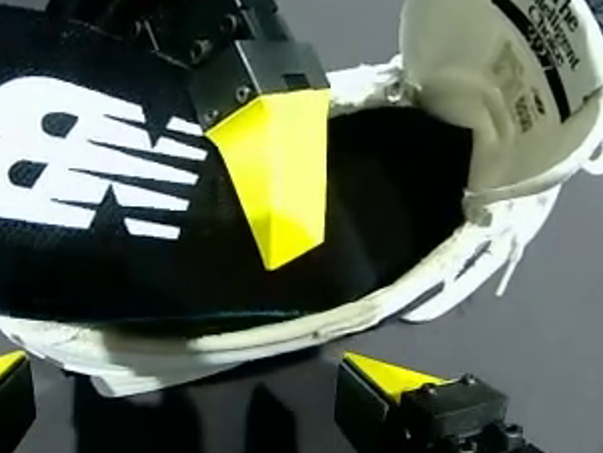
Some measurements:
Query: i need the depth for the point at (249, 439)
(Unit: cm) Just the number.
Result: 17.4
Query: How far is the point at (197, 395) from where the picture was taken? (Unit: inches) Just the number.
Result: 6.9
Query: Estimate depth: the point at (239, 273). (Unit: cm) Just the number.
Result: 9.5
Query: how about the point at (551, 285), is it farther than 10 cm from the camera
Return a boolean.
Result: True
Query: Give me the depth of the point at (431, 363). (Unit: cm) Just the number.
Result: 20.5
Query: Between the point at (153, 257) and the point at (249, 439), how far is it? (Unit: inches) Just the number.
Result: 5.2
